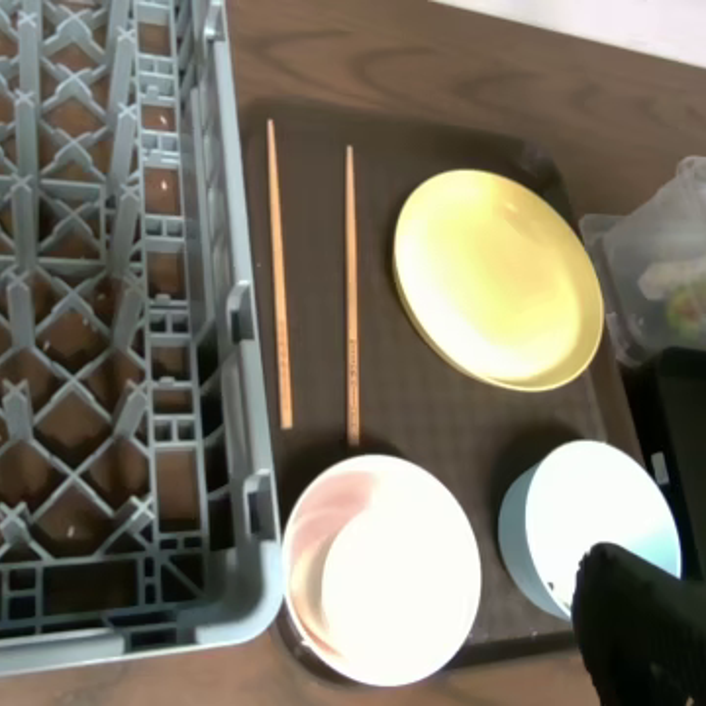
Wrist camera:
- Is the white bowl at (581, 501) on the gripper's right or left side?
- Right for the white bowl at (581, 501).
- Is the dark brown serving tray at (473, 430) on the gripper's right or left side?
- Right for the dark brown serving tray at (473, 430).
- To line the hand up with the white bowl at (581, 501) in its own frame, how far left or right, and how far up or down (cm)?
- To line the gripper up with the white bowl at (581, 501) in its own frame, it should move 21.4 centimetres right and 21.4 centimetres down.
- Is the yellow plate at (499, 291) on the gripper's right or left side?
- Right for the yellow plate at (499, 291).
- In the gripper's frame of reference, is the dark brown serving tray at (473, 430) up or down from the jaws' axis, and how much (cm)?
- Go 17.4 centimetres down.
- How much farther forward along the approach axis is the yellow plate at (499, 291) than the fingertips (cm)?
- The yellow plate at (499, 291) is 39.8 centimetres ahead.
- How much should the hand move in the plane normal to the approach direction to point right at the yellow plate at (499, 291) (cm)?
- Move the gripper 17.5 centimetres right and 10.3 centimetres down.
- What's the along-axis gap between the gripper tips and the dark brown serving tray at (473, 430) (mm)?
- Still 310 millimetres.
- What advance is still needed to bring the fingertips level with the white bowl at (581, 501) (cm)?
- 28.2 centimetres.
